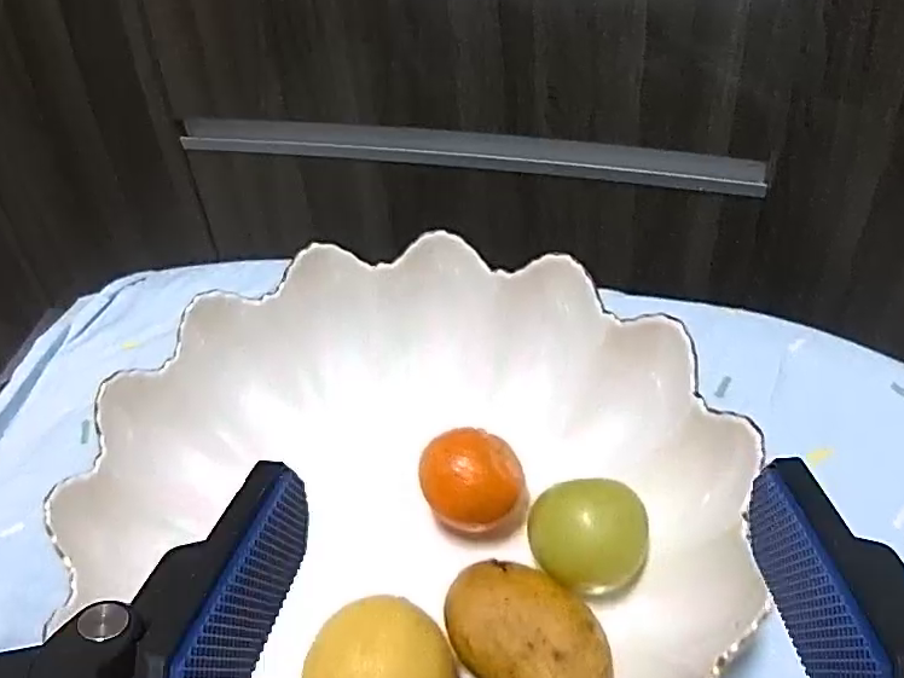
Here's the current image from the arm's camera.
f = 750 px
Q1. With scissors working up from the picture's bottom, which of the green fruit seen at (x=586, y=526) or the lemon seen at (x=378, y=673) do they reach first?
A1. the lemon

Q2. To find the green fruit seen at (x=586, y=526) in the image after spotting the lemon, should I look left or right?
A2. right

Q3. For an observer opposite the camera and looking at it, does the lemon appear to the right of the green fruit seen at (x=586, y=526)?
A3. yes

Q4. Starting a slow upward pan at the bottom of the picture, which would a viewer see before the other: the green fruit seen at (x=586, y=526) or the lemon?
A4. the lemon

